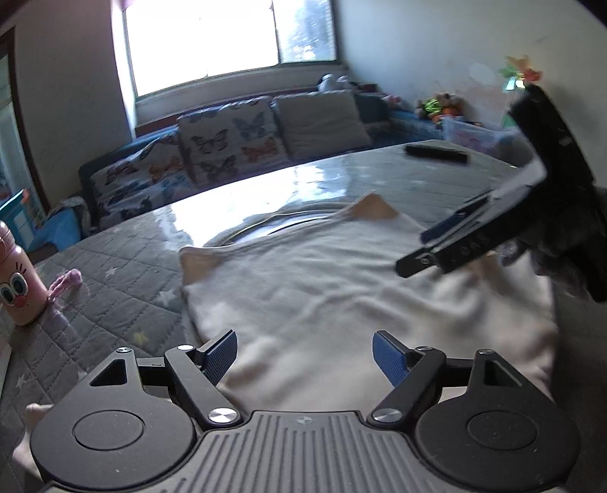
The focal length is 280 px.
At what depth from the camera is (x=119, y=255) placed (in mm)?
369

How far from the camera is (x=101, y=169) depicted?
1.342 metres

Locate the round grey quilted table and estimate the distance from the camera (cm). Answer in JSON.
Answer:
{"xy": [125, 265], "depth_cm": 34.6}

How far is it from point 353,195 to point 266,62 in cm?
258.5

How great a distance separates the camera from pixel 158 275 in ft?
1.045

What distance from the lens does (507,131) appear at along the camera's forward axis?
1.176 meters

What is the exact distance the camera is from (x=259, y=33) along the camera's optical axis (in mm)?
1984

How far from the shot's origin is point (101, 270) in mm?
344

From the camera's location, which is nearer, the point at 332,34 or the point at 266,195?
the point at 266,195

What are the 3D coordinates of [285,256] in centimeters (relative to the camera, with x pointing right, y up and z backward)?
(-2.3, 1.1, -32.1)

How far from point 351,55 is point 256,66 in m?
0.960

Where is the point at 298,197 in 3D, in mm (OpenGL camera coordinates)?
(-11, 112, -447)

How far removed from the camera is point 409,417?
60mm

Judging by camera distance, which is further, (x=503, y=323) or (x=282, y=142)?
(x=282, y=142)

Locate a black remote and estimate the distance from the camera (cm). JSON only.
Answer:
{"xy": [436, 153], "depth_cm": 58.1}

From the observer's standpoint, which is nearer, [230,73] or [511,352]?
[511,352]

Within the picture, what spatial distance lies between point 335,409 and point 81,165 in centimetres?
206.2

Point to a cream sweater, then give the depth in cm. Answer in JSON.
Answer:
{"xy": [341, 288], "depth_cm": 26.9}

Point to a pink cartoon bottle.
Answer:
(17, 288)

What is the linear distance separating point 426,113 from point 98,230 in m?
2.244

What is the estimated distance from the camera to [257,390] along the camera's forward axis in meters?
0.178
